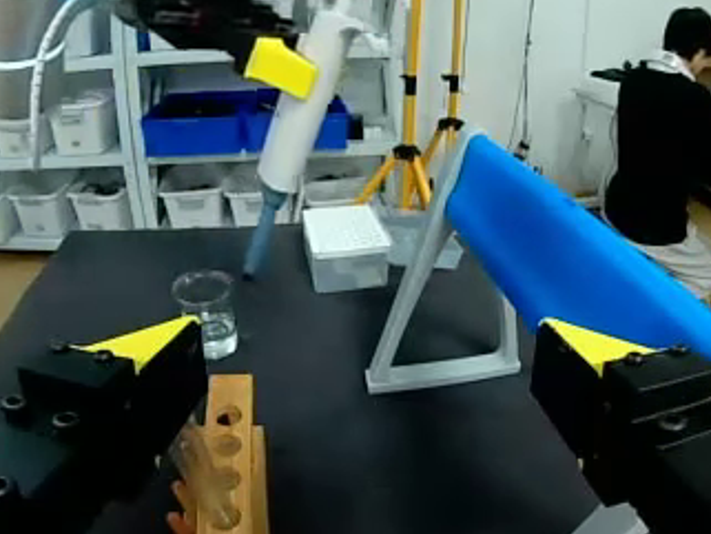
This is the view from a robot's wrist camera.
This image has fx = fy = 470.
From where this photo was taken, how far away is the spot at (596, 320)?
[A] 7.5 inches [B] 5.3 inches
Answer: A
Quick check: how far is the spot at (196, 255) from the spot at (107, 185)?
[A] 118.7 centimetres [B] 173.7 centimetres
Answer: B
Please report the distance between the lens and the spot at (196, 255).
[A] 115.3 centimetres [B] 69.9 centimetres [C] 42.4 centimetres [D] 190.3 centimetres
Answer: B
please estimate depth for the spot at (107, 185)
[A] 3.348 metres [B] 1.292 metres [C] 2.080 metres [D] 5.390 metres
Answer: C
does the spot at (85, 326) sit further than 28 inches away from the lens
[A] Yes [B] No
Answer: B
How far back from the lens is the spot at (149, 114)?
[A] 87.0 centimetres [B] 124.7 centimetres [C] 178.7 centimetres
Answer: C
